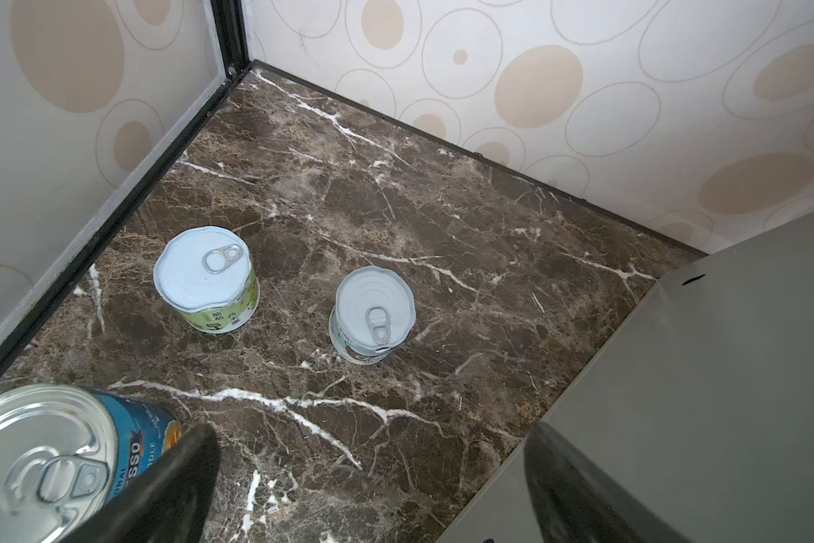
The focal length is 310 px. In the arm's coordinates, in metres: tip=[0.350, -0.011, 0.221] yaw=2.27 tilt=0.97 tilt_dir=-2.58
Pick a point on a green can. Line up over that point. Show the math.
Green can: pixel (208, 278)
Where the gripper would land: (317, 445)
Offset right in the image ≈ -0.104 m
Offset up in the image ≈ 0.115 m
Image right, in the arm's axes = (cos(yaw), sin(yaw)) = (cos(2.27), sin(2.27)) = (-0.644, 0.765)
Image up, in the arm's axes = (-sin(yaw), cos(yaw)) = (-0.765, -0.644)
Move = offset right · image right + offset up · image up = -0.104 · (-0.644, 0.765) + 0.115 · (-0.765, -0.644) = (-0.021, -0.154) m
Target = tip + move = (0.350, -0.011) + (-0.021, -0.154) = (0.329, -0.165) m
Length of the move = √((-0.021)² + (-0.154)²) = 0.155 m
Already lined up (within 0.02 m)? 0.155 ≥ 0.02, so no
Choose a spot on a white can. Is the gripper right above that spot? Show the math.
White can: pixel (373, 314)
Where the gripper would land: (317, 445)
Offset right in the image ≈ 0.038 m
Offset up in the image ≈ 0.096 m
Image right, in the arm's axes = (cos(yaw), sin(yaw)) = (cos(2.27), sin(2.27)) = (-0.644, 0.765)
Image up, in the arm's axes = (-sin(yaw), cos(yaw)) = (-0.765, -0.644)
Move = offset right · image right + offset up · image up = 0.038 · (-0.644, 0.765) + 0.096 · (-0.765, -0.644) = (-0.098, -0.033) m
Target = tip + move = (0.350, -0.011) + (-0.098, -0.033) = (0.252, -0.044) m
Length of the move = √((-0.098)² + (-0.033)²) = 0.103 m
Lined up (within 0.02 m)? 0.103 ≥ 0.02, so no
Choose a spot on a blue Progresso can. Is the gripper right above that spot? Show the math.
Blue Progresso can: pixel (52, 463)
Where the gripper would land: (317, 445)
Offset right in the image ≈ -0.141 m
Offset up in the image ≈ -0.007 m
Image right, in the arm's axes = (cos(yaw), sin(yaw)) = (cos(2.27), sin(2.27)) = (-0.644, 0.765)
Image up, in the arm's axes = (-sin(yaw), cos(yaw)) = (-0.765, -0.644)
Move = offset right · image right + offset up · image up = -0.141 · (-0.644, 0.765) + (-0.007) · (-0.765, -0.644) = (0.096, -0.103) m
Target = tip + move = (0.350, -0.011) + (0.096, -0.103) = (0.446, -0.114) m
Length of the move = √(0.096² + (-0.103)²) = 0.141 m
Lined up (within 0.02 m)? 0.141 ≥ 0.02, so no
